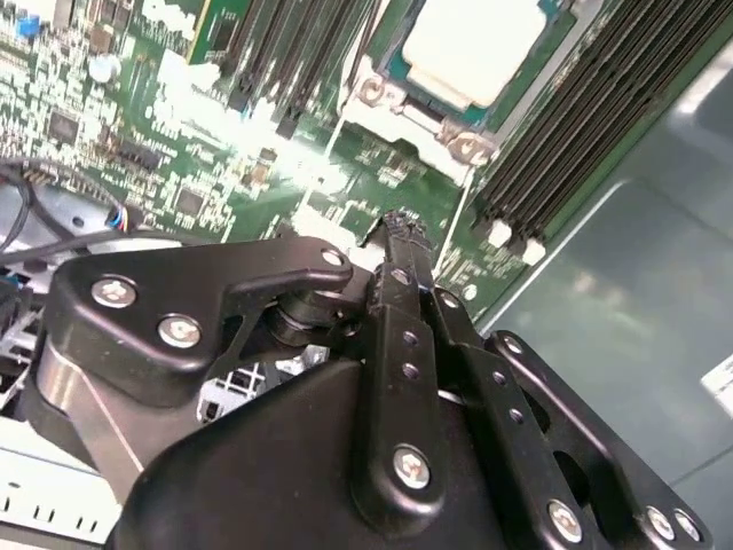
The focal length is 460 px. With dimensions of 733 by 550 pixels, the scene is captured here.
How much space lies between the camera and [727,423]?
12.6 centimetres

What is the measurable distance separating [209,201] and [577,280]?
0.172 meters

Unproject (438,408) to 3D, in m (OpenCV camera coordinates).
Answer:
(0.012, 0.023, 0.077)

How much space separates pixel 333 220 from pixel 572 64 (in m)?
0.120

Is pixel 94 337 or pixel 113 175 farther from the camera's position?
pixel 113 175

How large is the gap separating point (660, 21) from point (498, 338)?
148 mm

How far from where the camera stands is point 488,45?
0.558 feet

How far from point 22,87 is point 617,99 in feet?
0.802

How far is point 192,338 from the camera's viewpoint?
0.069 metres

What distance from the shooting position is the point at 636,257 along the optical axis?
7.02 inches

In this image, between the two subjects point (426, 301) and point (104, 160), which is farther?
point (104, 160)

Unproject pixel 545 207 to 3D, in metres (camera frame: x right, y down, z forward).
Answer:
(0.085, -0.031, 0.213)

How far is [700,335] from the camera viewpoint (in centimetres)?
14.3

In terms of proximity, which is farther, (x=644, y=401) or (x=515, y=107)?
(x=515, y=107)

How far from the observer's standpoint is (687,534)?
0.264ft

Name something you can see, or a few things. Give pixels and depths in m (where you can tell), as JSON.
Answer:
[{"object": "thin wire lever", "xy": [462, 202]}, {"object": "cpu cover", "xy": [385, 101], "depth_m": 0.183}]

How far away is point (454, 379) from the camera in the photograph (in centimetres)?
9.8

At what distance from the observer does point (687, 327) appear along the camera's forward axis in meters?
0.148
